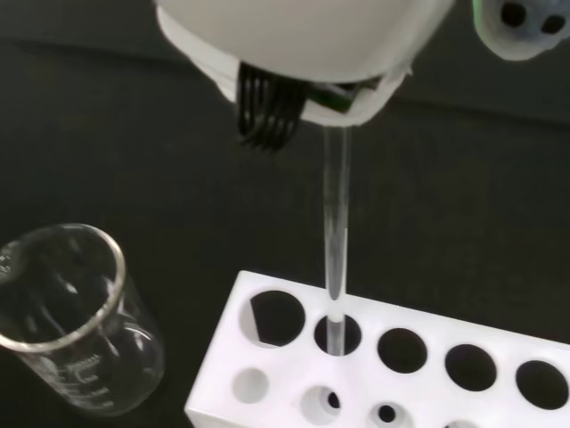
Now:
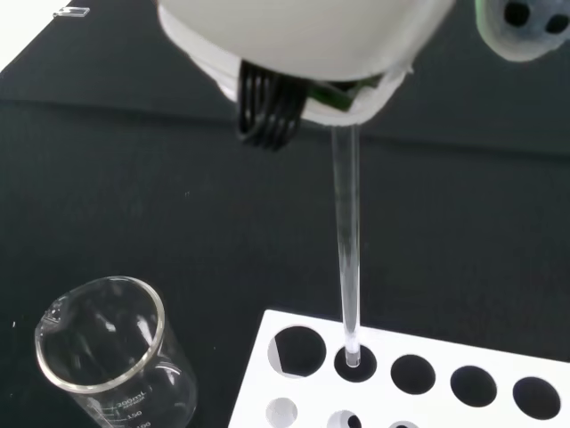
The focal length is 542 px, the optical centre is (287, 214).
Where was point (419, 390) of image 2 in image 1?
[409, 368]
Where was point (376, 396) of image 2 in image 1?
[359, 372]
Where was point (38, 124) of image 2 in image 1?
[12, 61]
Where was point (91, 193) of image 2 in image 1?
[63, 138]
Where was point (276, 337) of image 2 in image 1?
[251, 301]
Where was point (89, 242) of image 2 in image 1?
[58, 189]
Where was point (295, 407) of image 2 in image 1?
[267, 378]
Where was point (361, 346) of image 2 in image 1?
[345, 316]
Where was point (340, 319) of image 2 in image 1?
[323, 285]
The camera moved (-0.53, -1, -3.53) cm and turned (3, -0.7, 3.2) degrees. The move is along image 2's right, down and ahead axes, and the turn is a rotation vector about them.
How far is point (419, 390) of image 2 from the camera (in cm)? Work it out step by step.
Match in image 1: (409, 368)
Lens distortion: small
Corrected for the turn = (409, 368) rotated by (-3, 0.7, -3.2) degrees = (427, 392)
Shift in x = 427 − 419 = 8 px, too small to triangulate
Estimated depth ≈ 34.8 cm
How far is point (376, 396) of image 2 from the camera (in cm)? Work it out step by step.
Match in image 1: (359, 372)
Lens distortion: small
Corrected for the turn = (359, 372) rotated by (-3, 0.7, -3.2) degrees = (377, 399)
Shift in y = 399 − 396 = 3 px, too small to triangulate
Estimated depth ≈ 25.5 cm
